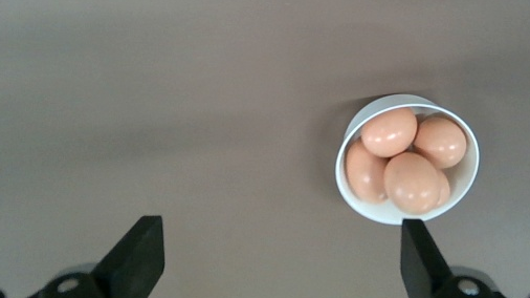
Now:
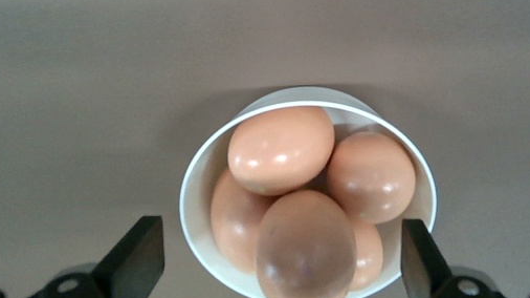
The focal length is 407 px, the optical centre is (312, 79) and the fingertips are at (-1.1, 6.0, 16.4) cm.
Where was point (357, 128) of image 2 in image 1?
[429, 115]
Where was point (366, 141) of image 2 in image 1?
[435, 122]
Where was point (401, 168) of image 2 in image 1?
[457, 136]
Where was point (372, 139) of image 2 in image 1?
[439, 121]
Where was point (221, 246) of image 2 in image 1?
[357, 191]
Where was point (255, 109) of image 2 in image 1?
[369, 115]
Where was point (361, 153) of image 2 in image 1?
[434, 130]
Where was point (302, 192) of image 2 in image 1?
[404, 153]
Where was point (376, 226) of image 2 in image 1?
[444, 171]
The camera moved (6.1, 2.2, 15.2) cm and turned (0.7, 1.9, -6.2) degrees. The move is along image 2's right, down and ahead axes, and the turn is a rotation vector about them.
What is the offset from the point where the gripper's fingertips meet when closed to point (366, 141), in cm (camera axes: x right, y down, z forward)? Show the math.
In image 1: (435, 122)
Lens distortion: small
Corrected for the turn = (435, 122) rotated by (-0.7, -1.9, 6.2) degrees = (415, 139)
Parallax in x = 415 - 366 = 49 px
Pixels from centre = 415 - 312 = 103 px
Depth = (focal length * move right - pixels from centre * move ahead) / parallax = (407 * 6.1 - 103 * 15.2) / 49 = (2482.7 - 1565.6) / 49 = 917.1 / 49 = 18.7 cm
Right of the camera = (x - centre x) * depth / focal length = (366 - 312) * 18.7 / 407 = 2.5 cm
Down from the camera = (y - centre y) * depth / focal length = (141 - 79) * 18.7 / 407 = 2.8 cm
From the fingertips = (right, down, depth) - fingertips = (2.5, 2.8, 18.7) - (-1.1, 6.0, 16.4) = (3.6, -3.2, 2.3) cm
Between the fingers? no
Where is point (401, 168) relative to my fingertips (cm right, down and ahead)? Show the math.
In image 1: (457, 136)
Lens distortion: small
Corrected for the turn = (457, 136) rotated by (-0.7, -1.9, 6.2) degrees = (435, 155)
Parallax in x = 435 - 401 = 34 px
Pixels from centre = 435 - 312 = 123 px
Depth = (focal length * move right - pixels from centre * move ahead) / parallax = (407 * 6.1 - 123 * 15.2) / 34 = (2482.7 - 1869.6) / 34 = 613.1 / 34 = 18.0 cm
Right of the camera = (x - centre x) * depth / focal length = (401 - 312) * 18.0 / 407 = 3.9 cm
Down from the camera = (y - centre y) * depth / focal length = (168 - 79) * 18.0 / 407 = 3.9 cm
From the fingertips = (right, down, depth) - fingertips = (3.9, 3.9, 18.0) - (-1.1, 6.0, 16.4) = (5.0, -2.1, 1.6) cm
Between the fingers? no
